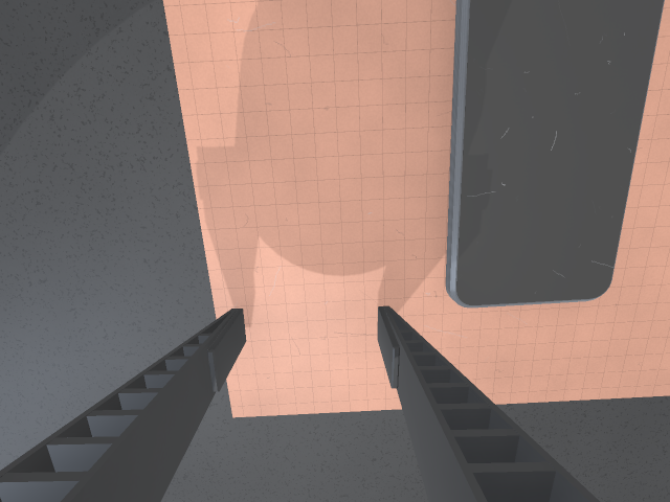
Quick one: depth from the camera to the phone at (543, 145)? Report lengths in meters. about 0.104 meters
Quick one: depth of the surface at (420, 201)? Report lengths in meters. about 0.116 meters
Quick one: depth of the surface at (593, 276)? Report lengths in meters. about 0.116 meters
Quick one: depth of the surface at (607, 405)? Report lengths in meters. about 0.142 meters
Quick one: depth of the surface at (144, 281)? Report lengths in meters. about 0.124 meters
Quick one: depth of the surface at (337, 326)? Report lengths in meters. about 0.130 meters
